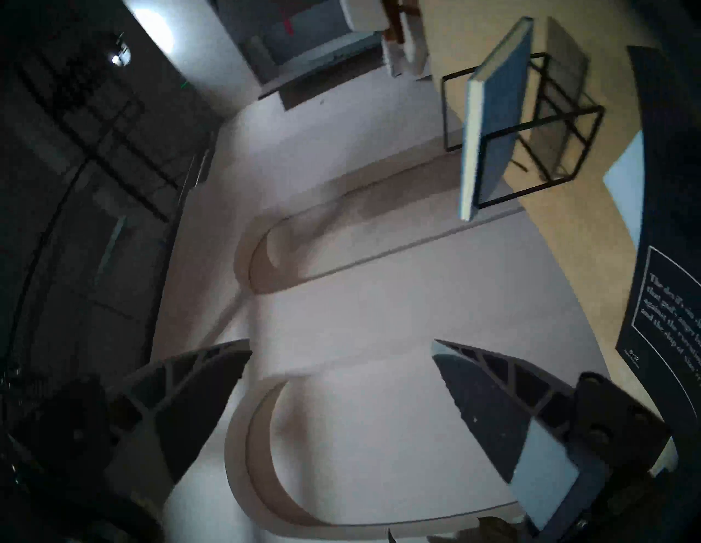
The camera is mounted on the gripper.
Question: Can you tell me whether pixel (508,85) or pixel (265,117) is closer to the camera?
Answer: Pixel (508,85) sits closer.

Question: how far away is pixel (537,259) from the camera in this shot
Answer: Close to 1.17 m.

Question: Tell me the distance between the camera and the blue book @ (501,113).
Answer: 0.24 m, roughly.

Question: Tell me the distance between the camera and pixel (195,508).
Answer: Pixel (195,508) sits about 1.19 m away.

